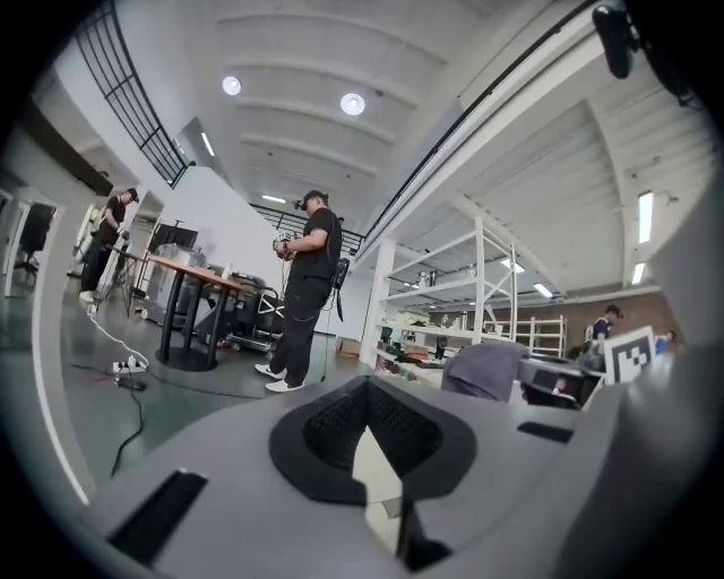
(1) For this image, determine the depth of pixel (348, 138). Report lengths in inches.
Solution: Around 165 inches
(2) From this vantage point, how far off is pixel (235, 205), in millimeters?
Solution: Around 3195 millimeters
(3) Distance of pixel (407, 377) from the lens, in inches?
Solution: Around 93 inches
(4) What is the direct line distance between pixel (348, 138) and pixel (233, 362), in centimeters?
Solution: Around 613 centimeters
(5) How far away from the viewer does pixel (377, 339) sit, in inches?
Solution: Around 110 inches
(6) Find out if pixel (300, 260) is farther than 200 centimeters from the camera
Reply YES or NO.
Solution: NO
